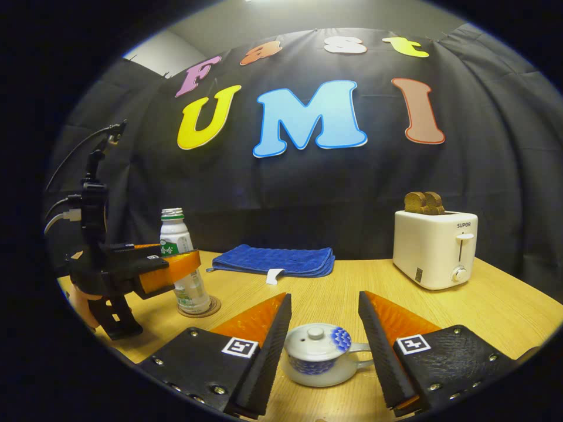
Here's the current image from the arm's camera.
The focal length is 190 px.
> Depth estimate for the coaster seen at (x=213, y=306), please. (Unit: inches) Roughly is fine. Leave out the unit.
11
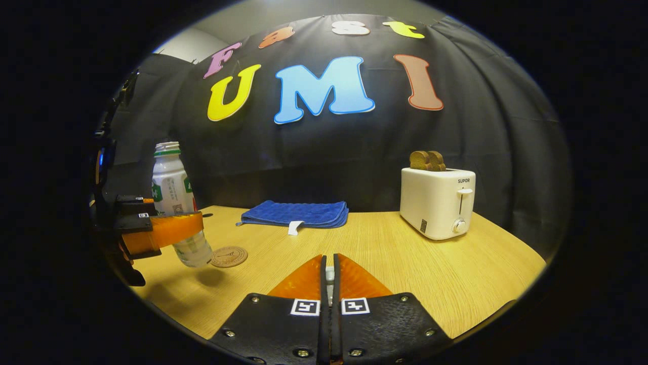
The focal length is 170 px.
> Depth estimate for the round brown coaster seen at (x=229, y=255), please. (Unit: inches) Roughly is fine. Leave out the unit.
10
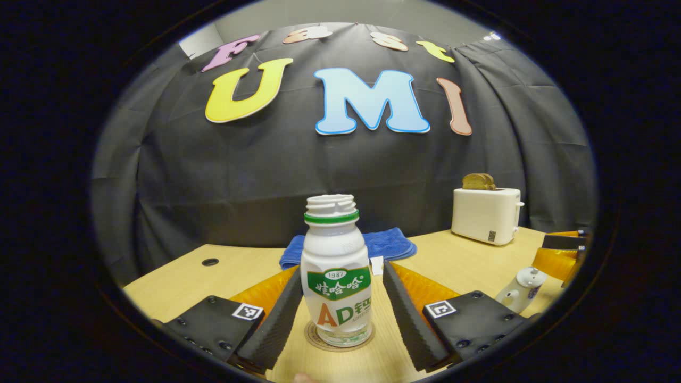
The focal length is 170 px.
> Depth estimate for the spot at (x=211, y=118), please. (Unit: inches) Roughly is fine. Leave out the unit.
17
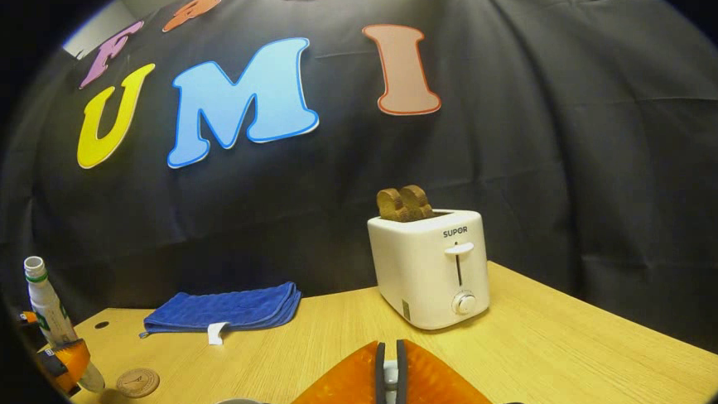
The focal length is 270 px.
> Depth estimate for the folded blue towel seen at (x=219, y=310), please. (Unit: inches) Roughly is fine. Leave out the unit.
16
